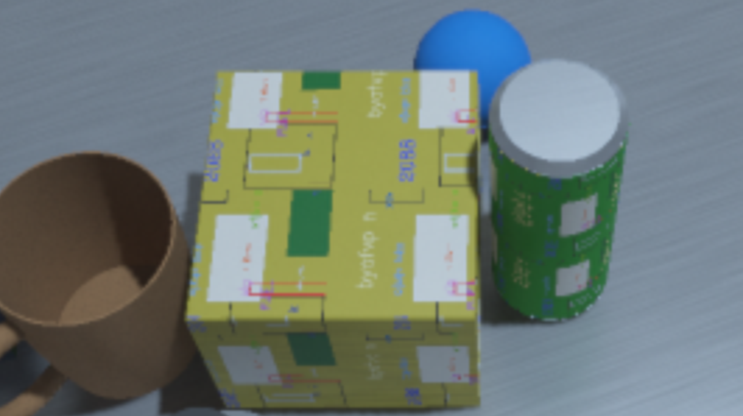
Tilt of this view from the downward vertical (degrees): 30
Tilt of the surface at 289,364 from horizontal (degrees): 90
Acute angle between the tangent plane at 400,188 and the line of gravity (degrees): 90
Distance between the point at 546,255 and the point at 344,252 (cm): 8
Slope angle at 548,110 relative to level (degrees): 0
